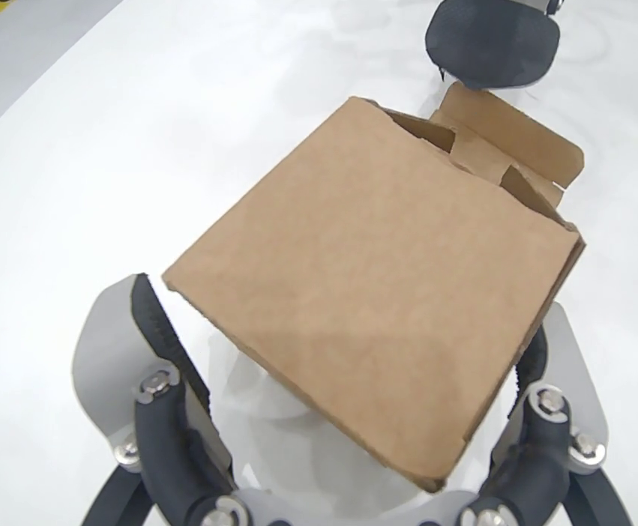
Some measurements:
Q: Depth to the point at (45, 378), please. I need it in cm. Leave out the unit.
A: 16.1
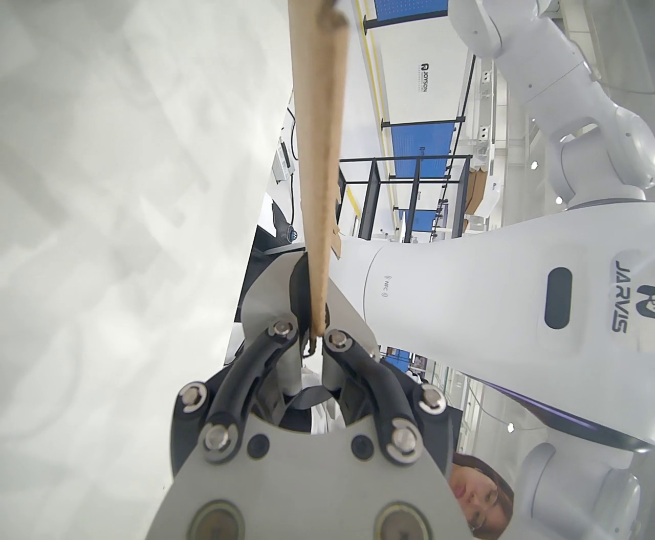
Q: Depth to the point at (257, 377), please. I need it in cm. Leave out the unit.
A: 7.9
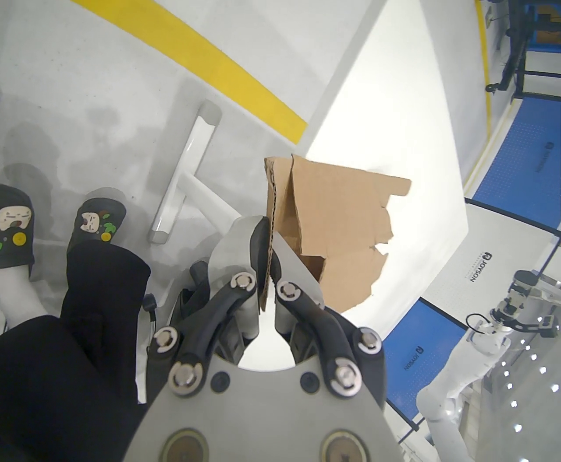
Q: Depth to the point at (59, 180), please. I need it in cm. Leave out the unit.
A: 52.9
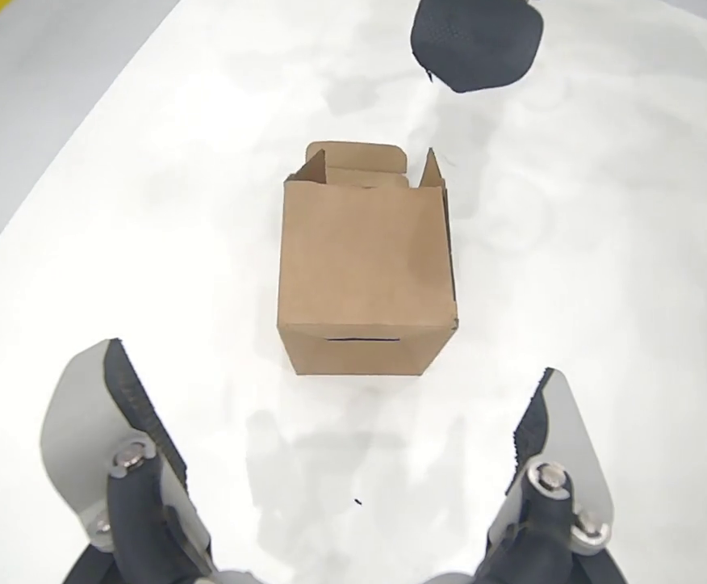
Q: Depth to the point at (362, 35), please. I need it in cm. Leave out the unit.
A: 39.1
